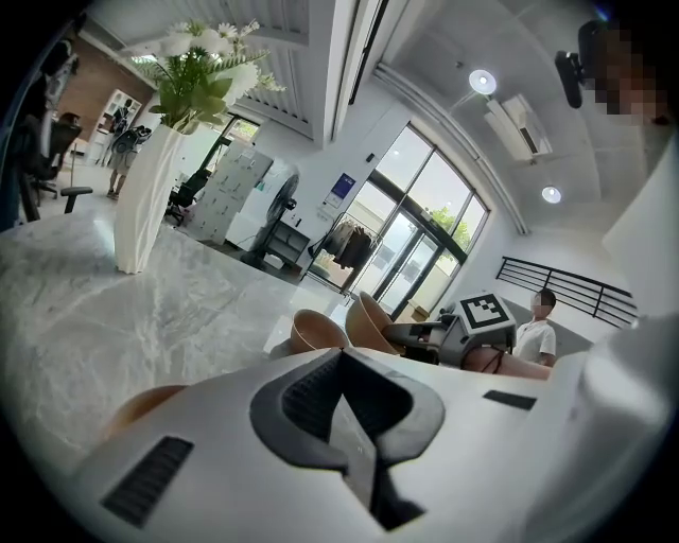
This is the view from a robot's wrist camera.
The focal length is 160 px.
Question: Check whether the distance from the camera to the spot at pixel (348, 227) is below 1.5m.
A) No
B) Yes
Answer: A

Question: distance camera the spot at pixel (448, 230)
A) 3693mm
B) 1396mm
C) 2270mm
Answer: A

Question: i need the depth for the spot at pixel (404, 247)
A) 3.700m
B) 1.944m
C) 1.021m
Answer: A

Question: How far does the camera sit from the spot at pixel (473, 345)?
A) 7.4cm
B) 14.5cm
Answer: B

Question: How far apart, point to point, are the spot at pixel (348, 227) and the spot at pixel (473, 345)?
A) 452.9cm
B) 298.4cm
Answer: B

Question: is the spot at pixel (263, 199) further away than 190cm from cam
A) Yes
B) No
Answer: A

